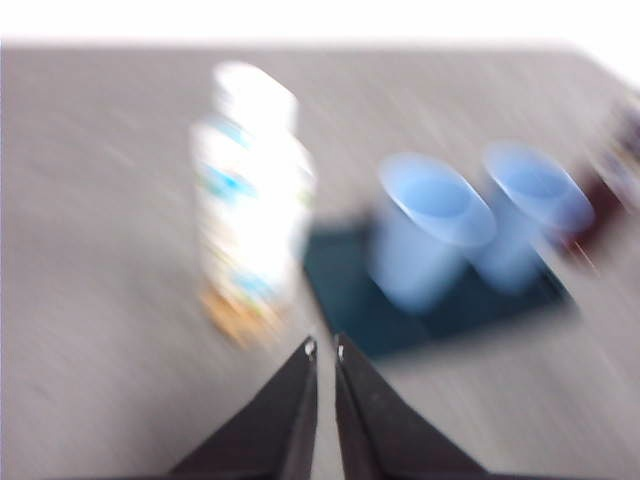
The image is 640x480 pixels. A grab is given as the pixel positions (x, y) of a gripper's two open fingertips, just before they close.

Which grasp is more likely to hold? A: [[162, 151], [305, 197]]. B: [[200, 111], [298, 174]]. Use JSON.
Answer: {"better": "B", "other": "misses"}

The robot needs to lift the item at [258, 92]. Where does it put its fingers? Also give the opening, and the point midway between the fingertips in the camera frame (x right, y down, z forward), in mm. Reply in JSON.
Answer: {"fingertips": [[185, 120], [320, 160]], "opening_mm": 82, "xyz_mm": [-43, -58, 263]}

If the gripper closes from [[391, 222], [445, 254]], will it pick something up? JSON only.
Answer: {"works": false, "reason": "too_narrow"}

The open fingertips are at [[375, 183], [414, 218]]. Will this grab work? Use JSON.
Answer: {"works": true}

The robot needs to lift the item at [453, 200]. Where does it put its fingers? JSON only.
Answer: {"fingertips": [[384, 197], [469, 254]]}

